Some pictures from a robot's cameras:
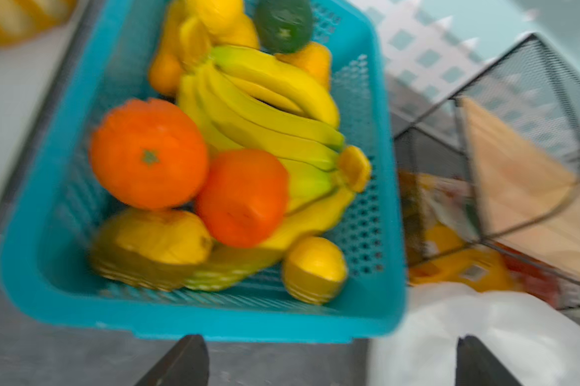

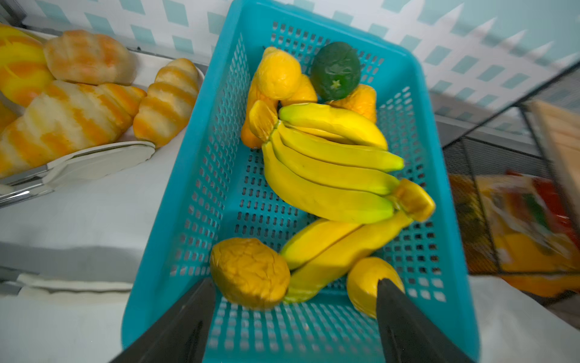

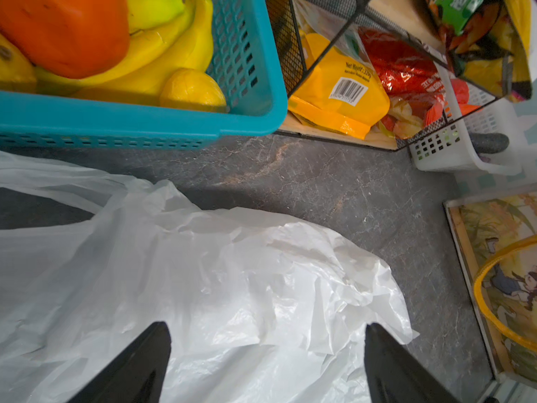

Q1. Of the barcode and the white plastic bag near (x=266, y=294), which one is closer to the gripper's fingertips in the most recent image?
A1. The white plastic bag

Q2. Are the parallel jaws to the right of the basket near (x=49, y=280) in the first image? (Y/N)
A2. Y

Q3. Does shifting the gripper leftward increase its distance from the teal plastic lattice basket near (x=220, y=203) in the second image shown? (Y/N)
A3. N

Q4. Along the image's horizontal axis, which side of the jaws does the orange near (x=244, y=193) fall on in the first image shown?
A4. Left

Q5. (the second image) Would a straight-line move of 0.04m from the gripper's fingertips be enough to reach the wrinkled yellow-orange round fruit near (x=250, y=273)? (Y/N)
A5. N

